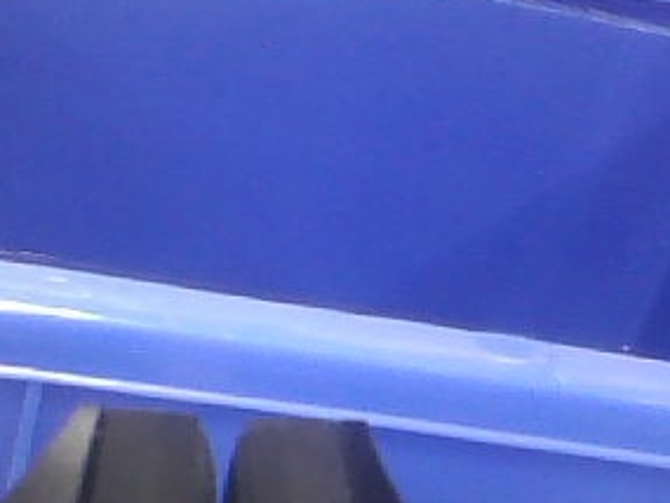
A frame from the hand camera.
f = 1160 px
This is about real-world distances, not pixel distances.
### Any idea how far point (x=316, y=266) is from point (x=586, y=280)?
0.133 m

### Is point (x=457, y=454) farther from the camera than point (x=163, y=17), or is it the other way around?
point (x=163, y=17)

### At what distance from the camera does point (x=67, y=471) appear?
0.101 m

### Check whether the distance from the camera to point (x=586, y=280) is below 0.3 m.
no

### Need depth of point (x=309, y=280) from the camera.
0.566 m

